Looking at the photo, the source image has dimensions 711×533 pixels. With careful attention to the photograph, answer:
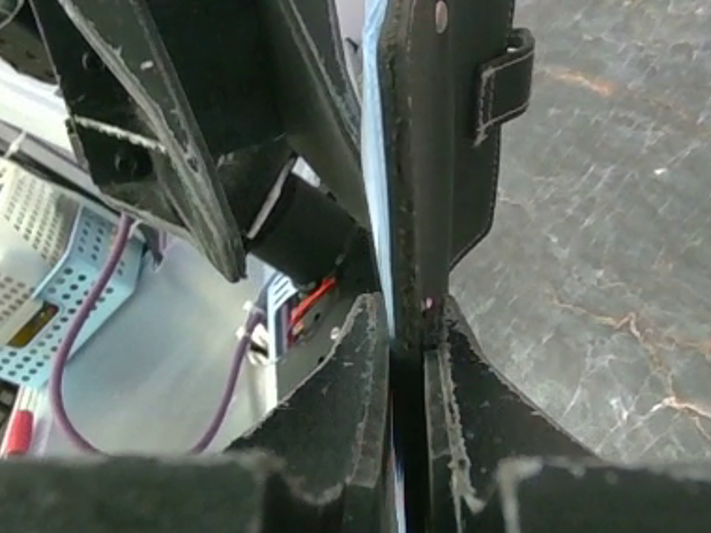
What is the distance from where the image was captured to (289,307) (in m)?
0.596

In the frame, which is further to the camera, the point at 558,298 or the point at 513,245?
the point at 513,245

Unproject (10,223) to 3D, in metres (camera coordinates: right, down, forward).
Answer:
(-0.328, -0.042, 0.796)

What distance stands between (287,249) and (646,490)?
1.645ft

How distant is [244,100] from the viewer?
0.241 meters

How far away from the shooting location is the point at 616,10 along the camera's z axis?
0.477m

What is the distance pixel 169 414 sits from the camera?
0.660 meters

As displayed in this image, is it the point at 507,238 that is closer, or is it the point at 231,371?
the point at 507,238

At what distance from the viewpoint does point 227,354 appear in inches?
24.98

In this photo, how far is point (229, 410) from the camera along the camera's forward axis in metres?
0.586

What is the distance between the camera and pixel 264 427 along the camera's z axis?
8.9cm

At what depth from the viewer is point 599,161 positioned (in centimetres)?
42.0

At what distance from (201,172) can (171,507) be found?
0.497 ft

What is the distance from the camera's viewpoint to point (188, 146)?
182 mm

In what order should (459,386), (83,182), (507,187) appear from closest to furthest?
(459,386)
(507,187)
(83,182)

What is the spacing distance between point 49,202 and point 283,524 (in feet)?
2.886

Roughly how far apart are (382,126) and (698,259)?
0.912 ft

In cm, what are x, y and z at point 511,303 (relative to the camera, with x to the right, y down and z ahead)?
(8.2, 1.9, 41.8)

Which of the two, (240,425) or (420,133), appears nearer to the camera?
(420,133)

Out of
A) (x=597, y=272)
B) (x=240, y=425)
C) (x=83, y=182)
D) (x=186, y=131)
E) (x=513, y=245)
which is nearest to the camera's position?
(x=186, y=131)

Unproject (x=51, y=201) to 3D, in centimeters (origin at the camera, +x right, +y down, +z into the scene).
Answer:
(-31.5, -6.9, 86.5)

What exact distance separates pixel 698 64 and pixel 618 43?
70 mm

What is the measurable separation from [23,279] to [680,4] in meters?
0.655
